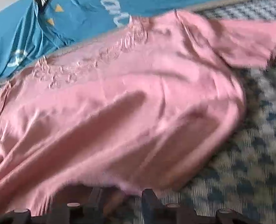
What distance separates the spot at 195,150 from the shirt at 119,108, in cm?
11.7 centimeters
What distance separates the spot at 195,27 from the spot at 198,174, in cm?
28.1 centimeters
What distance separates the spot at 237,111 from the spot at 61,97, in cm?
28.0 centimeters
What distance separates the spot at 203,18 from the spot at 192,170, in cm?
29.8 centimeters
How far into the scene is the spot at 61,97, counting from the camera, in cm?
40.0 centimeters
